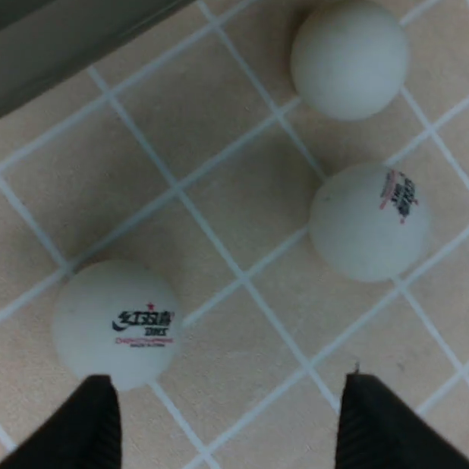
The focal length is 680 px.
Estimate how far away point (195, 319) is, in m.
0.23
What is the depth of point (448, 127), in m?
0.26
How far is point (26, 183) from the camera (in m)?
0.22
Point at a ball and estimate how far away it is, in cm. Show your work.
Location: (350, 48)
Endpoints: (306, 102), (392, 16)
Size in the image = sqrt((392 - 306)^2 + (102 - 16)^2) = 122 px
Actual size ≈ 3.9 cm
Depth = focal length * actual size / size in the image = 680 * 3.9 / 122 = 21.7 cm
